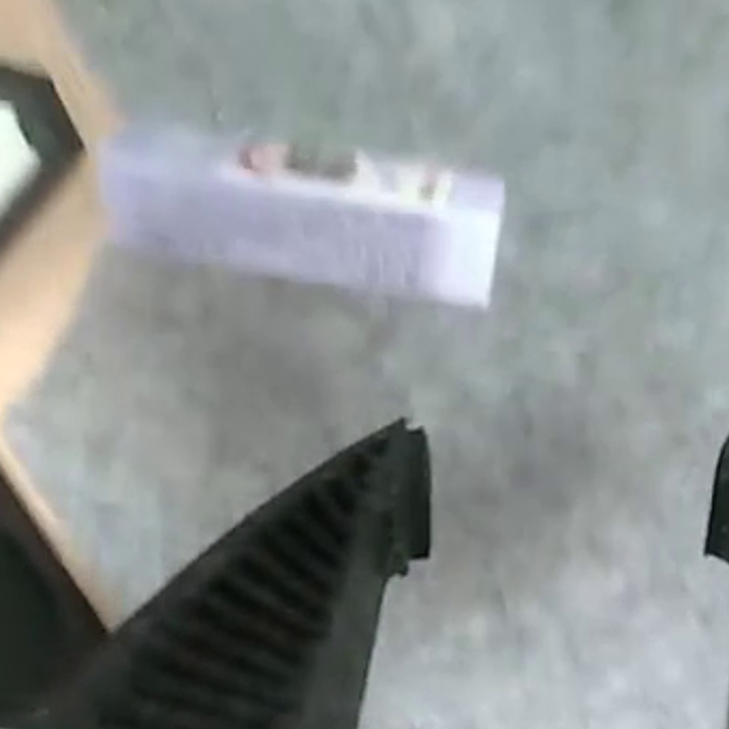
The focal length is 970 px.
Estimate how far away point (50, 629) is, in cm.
20.7
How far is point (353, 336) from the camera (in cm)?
16.7
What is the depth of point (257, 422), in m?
0.18
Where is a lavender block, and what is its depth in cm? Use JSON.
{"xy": [304, 212], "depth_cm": 15.5}
